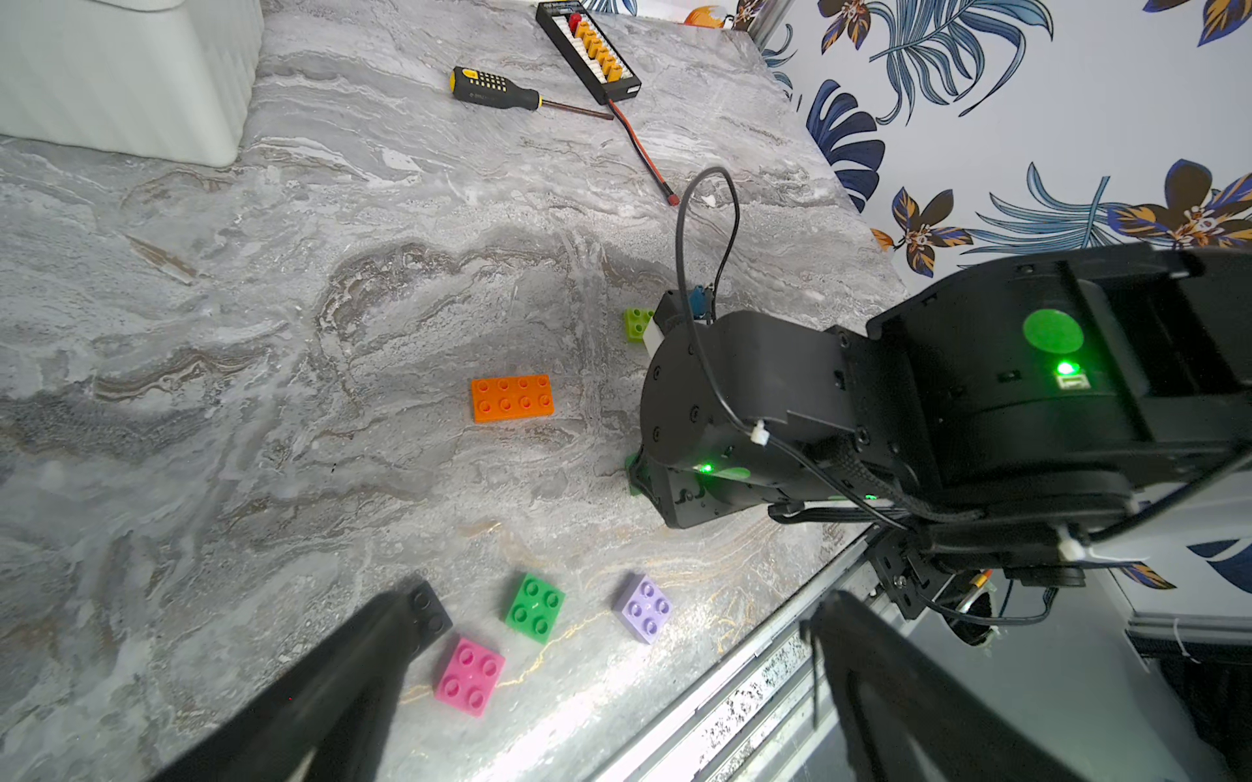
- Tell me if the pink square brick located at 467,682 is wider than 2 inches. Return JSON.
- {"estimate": false}
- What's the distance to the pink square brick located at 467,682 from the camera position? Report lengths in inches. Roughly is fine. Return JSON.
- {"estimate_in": 11}
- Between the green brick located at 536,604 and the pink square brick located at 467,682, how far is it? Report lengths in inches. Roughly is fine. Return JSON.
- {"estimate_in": 2}
